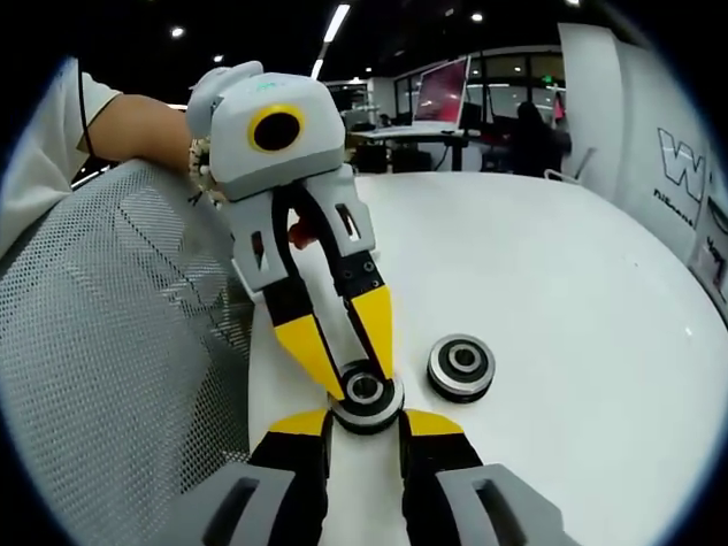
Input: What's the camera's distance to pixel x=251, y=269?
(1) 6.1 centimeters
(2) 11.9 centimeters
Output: (2) 11.9 centimeters
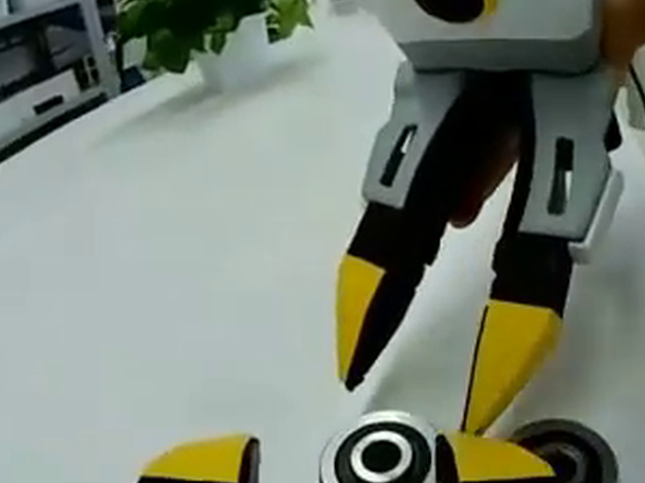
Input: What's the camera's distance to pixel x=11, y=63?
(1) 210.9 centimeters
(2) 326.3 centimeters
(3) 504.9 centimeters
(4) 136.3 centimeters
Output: (1) 210.9 centimeters
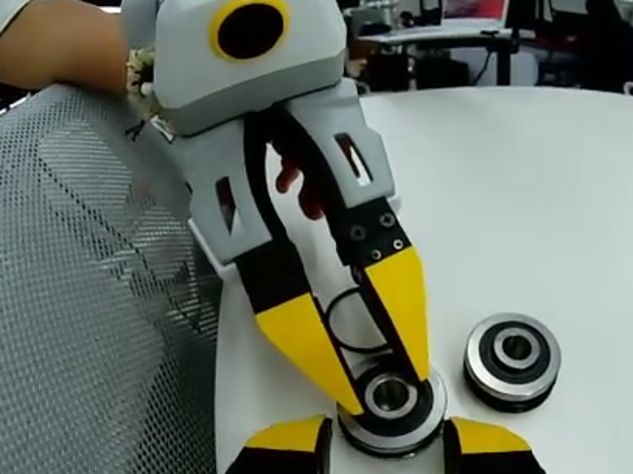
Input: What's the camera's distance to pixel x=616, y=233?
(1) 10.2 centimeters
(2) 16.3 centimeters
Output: (2) 16.3 centimeters
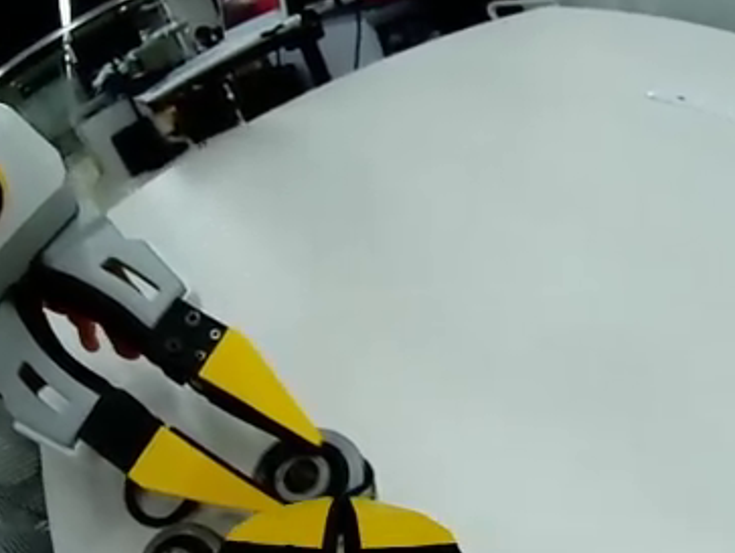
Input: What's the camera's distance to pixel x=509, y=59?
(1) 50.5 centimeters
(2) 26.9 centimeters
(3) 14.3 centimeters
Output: (1) 50.5 centimeters
